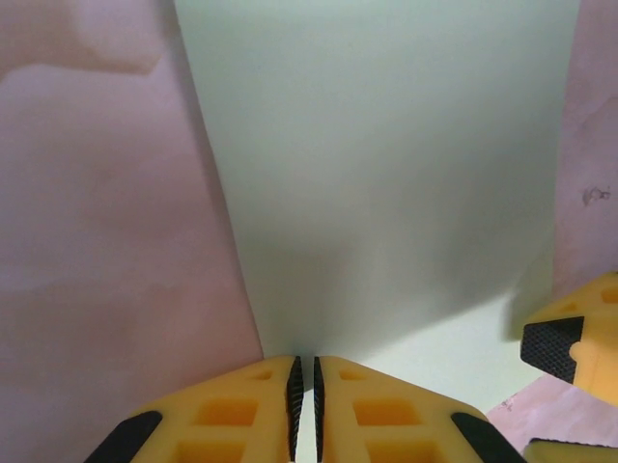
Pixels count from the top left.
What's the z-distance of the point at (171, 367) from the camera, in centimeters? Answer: 7.9 centimeters
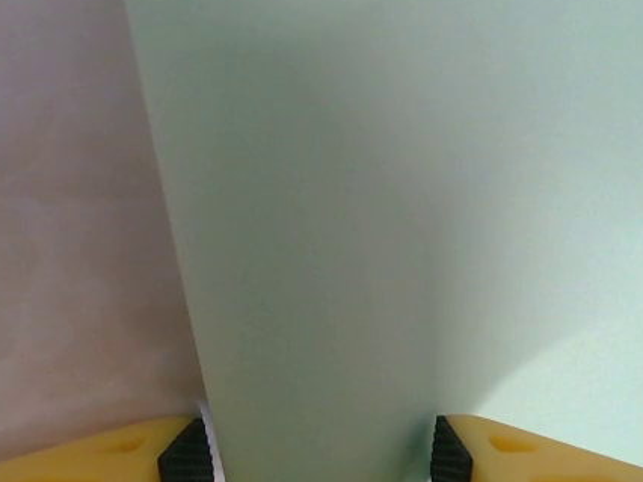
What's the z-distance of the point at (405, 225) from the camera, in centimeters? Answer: 8.9 centimeters
